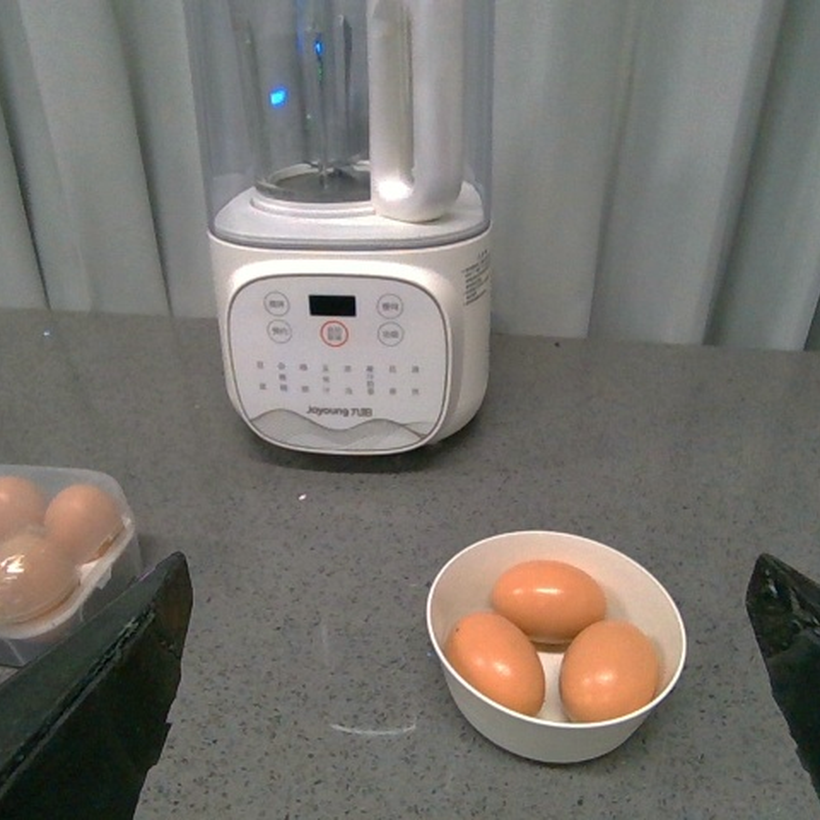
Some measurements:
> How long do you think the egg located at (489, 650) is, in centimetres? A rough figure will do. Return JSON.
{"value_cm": 5}
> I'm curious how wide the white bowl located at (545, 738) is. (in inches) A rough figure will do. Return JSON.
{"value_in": 5}
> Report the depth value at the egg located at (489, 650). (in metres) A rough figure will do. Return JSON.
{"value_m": 0.31}
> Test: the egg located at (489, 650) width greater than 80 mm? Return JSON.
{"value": false}
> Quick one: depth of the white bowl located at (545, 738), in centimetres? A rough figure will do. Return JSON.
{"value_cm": 28}
